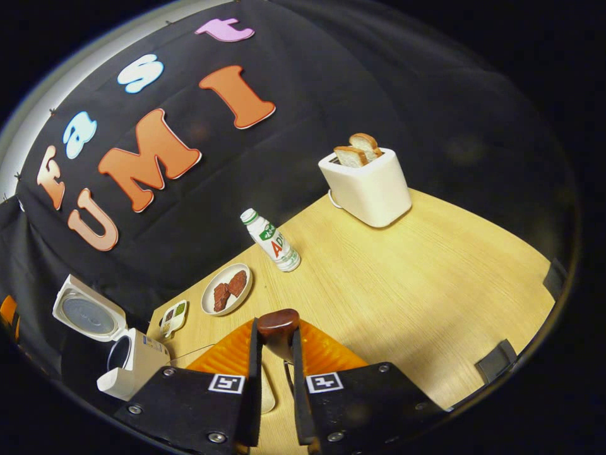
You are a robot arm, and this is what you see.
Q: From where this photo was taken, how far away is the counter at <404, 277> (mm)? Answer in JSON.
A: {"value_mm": 312}
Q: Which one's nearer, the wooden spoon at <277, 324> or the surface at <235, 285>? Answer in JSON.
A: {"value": "wooden spoon at <277, 324>"}
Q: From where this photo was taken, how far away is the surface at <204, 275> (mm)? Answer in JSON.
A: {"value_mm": 815}
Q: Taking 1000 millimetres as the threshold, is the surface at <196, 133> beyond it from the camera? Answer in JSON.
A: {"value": false}
